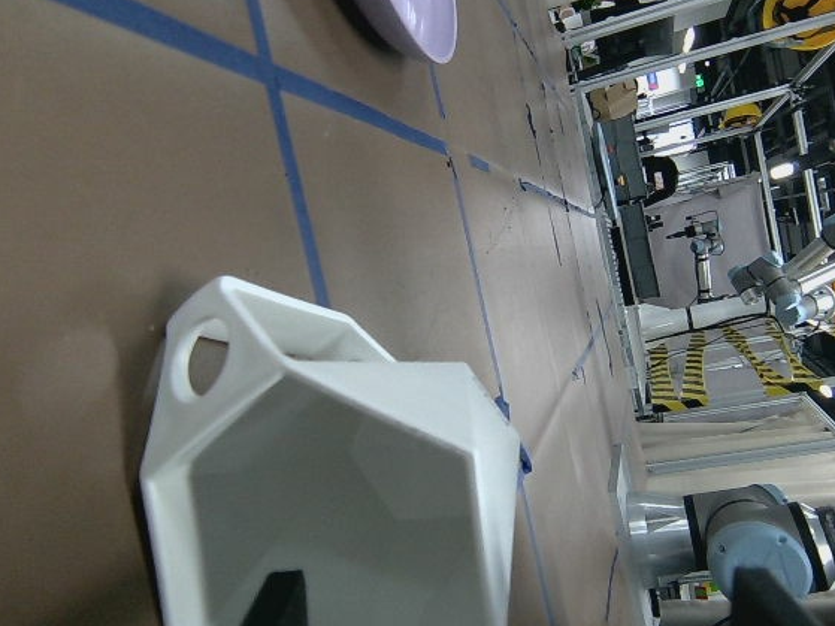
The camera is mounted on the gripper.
Compared with the fingertips, the plate near x=402, y=20 sits off to the side by 2 inches to the left.
The plate near x=402, y=20 lies ahead of the gripper tips, along the gripper axis, by 8 inches.
